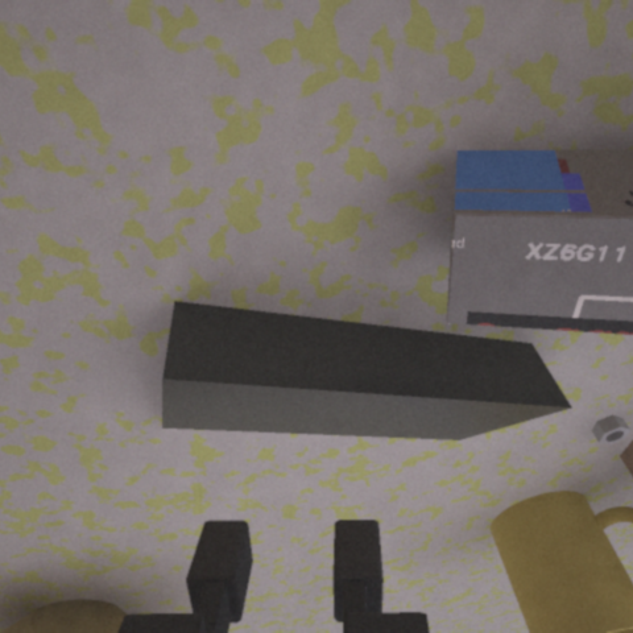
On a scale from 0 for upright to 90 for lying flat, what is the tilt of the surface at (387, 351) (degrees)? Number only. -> 0
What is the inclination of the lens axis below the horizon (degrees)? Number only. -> 48
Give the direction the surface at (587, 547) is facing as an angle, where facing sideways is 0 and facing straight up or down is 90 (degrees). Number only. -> 0
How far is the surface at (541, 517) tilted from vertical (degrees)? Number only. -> 0
